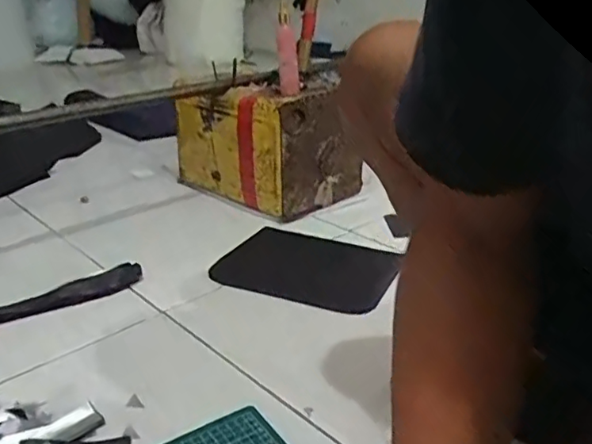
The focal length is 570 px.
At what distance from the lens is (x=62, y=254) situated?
113.8cm

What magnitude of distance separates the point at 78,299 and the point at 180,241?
1.359 ft

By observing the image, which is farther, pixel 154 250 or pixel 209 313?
pixel 154 250

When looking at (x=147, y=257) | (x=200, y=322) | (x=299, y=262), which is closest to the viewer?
(x=200, y=322)

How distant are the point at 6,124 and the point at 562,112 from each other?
874 millimetres

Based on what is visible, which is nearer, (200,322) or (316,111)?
(200,322)

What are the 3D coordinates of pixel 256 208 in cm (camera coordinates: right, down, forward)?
(-7.8, -2.6, 113.0)

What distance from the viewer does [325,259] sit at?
1.003 meters

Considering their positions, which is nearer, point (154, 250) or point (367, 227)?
point (367, 227)

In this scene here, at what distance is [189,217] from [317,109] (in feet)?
1.316

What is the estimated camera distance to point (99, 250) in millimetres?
1187

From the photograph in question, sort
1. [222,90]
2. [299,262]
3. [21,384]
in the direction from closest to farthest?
[21,384], [299,262], [222,90]

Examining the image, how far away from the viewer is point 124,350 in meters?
0.731

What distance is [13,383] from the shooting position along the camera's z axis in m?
0.685

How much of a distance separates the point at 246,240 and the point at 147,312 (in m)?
0.217

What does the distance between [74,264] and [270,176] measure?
46.5 cm

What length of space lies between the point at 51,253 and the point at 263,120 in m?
0.493

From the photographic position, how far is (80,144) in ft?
5.125

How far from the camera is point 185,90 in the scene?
1107 mm

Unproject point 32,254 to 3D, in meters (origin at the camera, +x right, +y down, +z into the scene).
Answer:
(-0.496, 0.062, 1.080)

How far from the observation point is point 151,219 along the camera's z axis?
1221 mm

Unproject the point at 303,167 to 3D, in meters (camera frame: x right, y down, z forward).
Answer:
(0.013, -0.101, 1.070)

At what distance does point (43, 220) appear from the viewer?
45.07 inches
